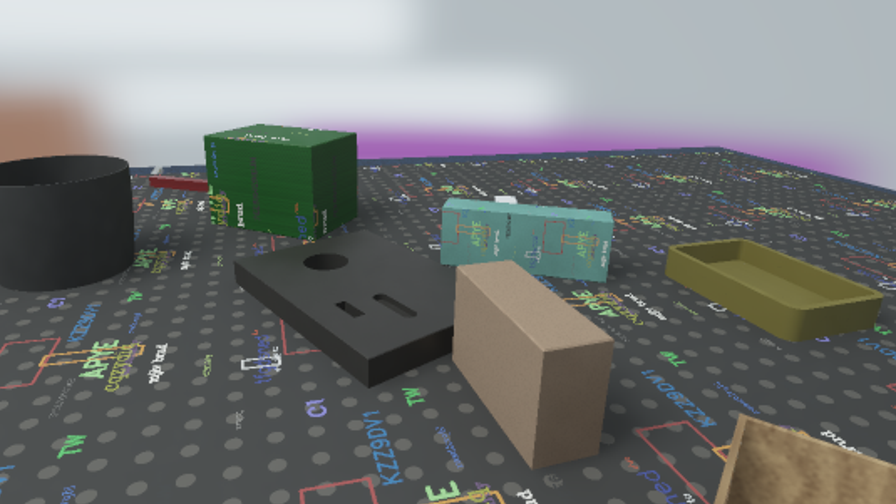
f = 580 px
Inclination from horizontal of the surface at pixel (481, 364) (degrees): 90
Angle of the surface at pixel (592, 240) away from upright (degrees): 0
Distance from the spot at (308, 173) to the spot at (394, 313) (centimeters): 19.7
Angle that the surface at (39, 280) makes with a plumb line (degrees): 7
